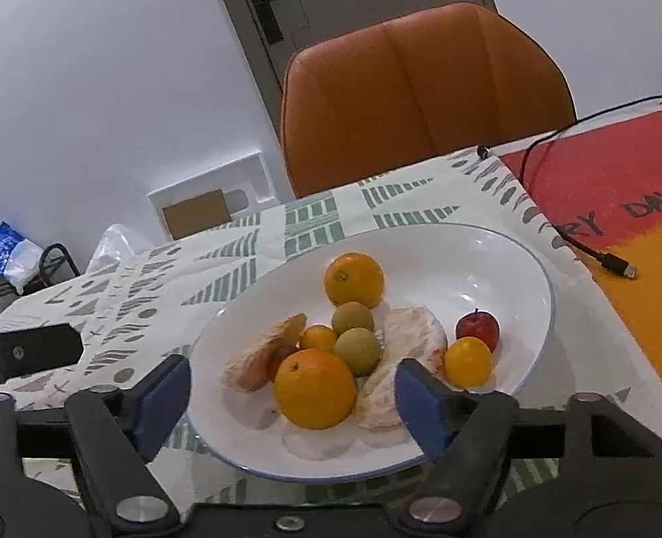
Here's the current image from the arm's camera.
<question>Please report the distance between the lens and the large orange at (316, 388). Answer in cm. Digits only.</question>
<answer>23.4</answer>
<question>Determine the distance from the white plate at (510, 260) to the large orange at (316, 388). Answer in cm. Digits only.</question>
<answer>12.8</answer>
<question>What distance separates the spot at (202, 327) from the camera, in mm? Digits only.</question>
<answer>379</answer>
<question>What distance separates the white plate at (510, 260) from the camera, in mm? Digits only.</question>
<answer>267</answer>
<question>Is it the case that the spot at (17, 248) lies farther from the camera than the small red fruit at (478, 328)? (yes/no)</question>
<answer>yes</answer>
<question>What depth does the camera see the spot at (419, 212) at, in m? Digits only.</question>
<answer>0.430</answer>
